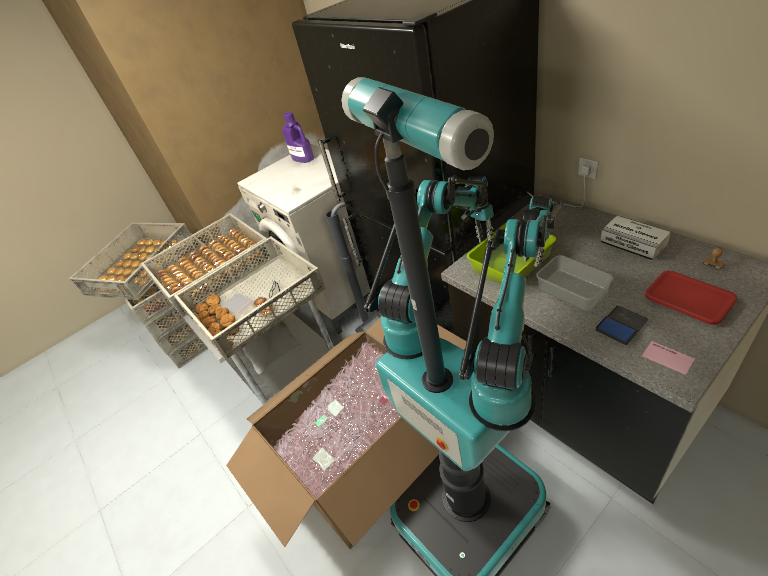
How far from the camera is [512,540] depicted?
67.13 inches

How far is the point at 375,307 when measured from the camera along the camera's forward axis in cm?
131.8

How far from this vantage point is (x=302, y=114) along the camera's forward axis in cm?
309.5

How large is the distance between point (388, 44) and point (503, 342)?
1.079 meters

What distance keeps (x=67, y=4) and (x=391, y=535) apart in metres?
3.032

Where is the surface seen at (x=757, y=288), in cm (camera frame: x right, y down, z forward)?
(128.9, 0.2, 155.7)

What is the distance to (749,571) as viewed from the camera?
5.531 ft

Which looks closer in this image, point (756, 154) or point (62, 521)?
point (756, 154)

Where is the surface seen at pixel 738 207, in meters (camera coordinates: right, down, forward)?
(1.266, -0.288, 1.611)

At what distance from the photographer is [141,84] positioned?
241.1 centimetres

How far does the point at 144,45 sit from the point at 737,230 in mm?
2841

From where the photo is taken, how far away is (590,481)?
2.027 m

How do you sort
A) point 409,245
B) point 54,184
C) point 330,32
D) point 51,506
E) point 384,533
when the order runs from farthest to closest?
point 54,184 > point 51,506 > point 384,533 > point 330,32 > point 409,245

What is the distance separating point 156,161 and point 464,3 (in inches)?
87.28

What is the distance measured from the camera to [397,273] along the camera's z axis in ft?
4.305

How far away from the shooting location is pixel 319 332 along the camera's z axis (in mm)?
3063

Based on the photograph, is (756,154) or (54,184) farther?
(54,184)

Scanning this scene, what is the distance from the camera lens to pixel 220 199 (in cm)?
295.8

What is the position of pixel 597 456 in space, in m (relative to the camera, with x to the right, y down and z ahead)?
(0.895, 0.706, 1.890)

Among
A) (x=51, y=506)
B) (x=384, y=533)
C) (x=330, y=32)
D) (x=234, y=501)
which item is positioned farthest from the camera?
(x=51, y=506)

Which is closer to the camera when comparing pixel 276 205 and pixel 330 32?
pixel 330 32

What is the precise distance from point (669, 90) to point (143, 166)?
3.349m

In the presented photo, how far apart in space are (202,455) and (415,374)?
5.829 ft
